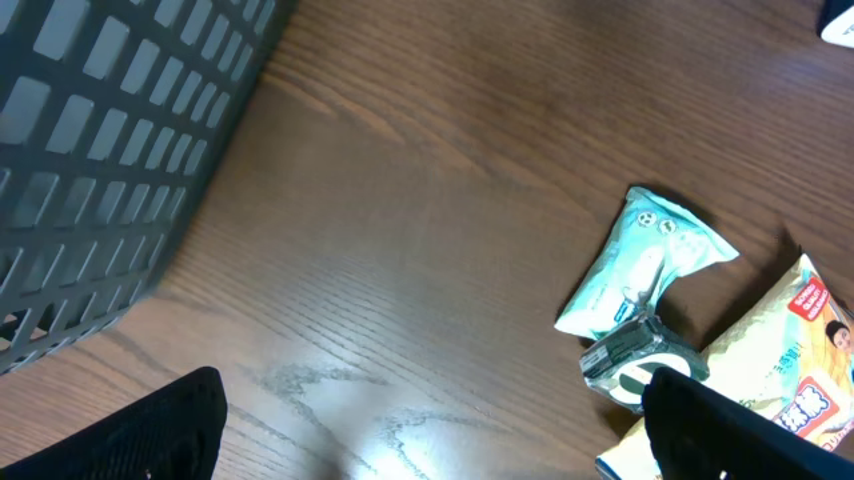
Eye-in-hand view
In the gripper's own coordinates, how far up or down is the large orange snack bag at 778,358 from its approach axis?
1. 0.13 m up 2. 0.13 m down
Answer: 2
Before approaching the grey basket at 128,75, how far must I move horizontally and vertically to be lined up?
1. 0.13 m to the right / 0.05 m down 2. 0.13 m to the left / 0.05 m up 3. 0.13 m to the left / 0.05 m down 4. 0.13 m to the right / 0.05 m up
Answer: 2
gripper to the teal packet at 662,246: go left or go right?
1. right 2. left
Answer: 1
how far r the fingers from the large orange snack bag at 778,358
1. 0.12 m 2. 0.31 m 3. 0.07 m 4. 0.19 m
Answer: 2
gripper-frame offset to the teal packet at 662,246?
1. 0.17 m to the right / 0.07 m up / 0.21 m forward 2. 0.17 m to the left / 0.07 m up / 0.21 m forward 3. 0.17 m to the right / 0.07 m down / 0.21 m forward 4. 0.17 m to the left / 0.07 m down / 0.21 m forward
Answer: 3
